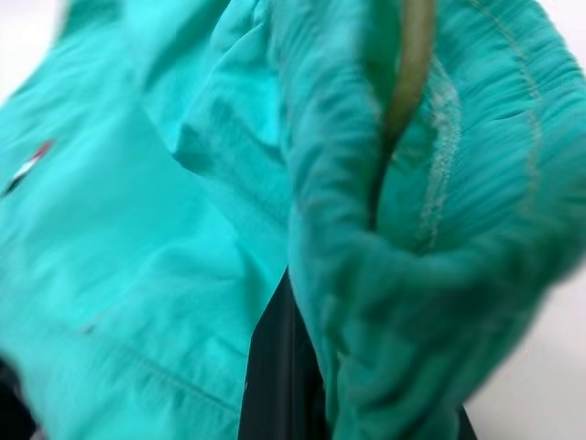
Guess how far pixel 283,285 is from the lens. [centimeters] 6.8 centimeters
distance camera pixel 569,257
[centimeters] 9.2 centimeters
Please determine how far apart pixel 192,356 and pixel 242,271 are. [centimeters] 2.7 centimeters
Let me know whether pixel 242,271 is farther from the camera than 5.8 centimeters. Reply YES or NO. YES
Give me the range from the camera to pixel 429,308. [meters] 0.073 meters
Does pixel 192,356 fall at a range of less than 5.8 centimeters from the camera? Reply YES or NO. NO
